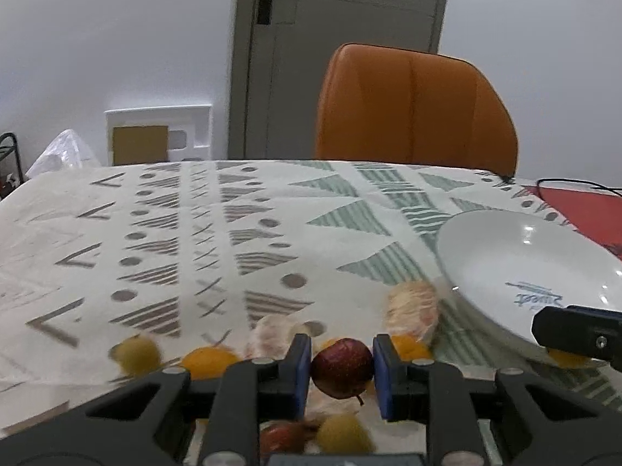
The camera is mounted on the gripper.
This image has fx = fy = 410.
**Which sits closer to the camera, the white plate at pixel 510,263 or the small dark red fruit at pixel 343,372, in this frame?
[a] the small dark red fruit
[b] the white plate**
a

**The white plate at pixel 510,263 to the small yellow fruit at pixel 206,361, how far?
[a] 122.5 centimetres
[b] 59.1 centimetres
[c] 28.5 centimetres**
c

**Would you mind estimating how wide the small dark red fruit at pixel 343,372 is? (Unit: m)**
0.021 metres

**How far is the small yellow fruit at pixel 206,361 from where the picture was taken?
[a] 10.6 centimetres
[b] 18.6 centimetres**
b

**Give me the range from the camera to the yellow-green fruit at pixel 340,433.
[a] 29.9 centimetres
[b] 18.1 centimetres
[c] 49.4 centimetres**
b

